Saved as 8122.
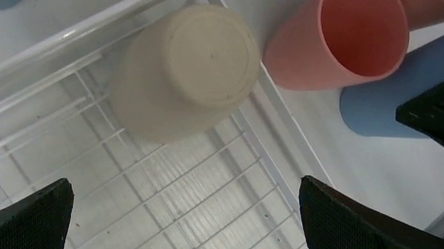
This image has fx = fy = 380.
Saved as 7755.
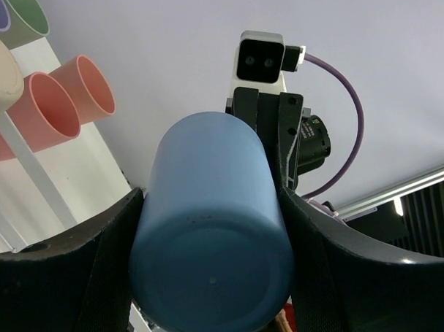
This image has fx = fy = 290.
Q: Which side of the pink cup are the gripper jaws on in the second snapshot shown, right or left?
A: right
